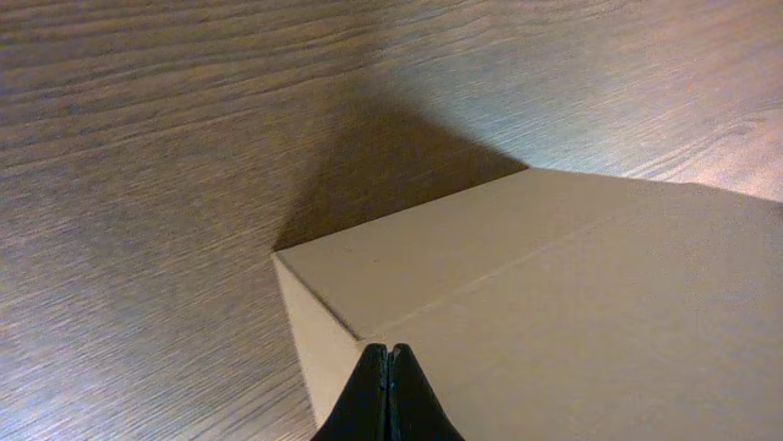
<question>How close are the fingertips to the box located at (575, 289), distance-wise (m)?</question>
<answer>0.077 metres</answer>
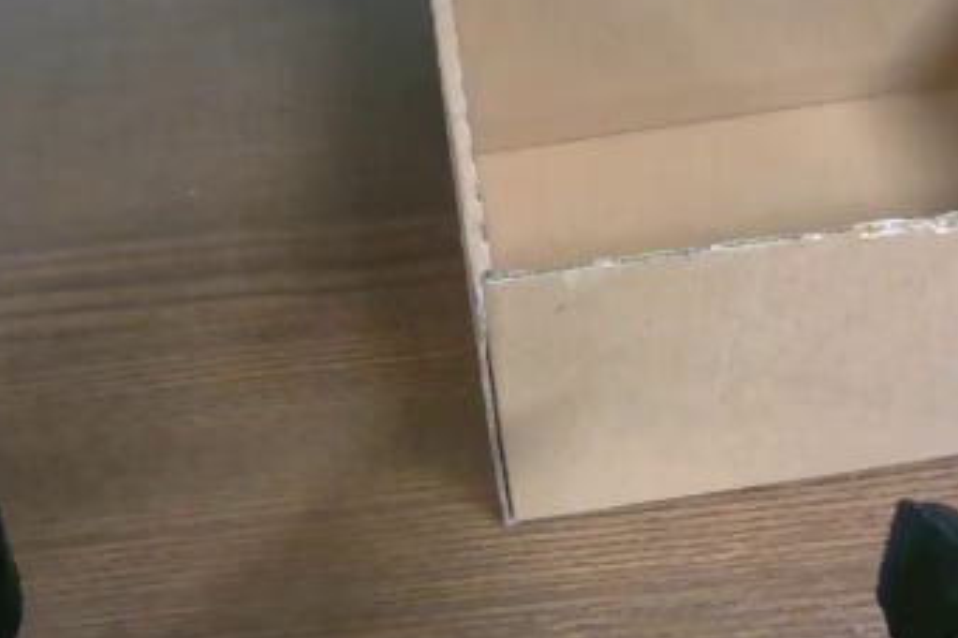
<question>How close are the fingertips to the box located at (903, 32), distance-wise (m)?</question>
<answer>0.262 metres</answer>
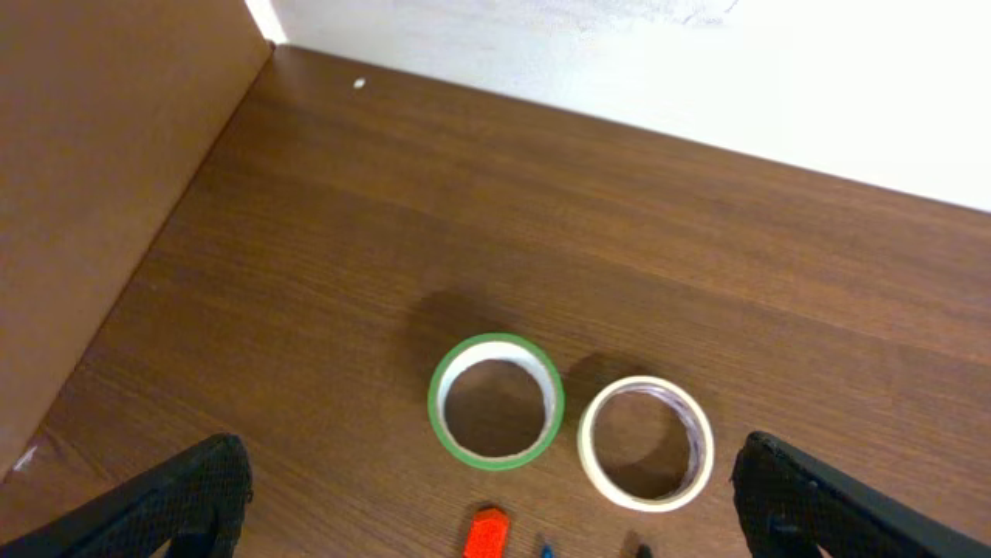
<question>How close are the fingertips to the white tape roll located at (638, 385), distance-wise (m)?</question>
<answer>0.298 metres</answer>
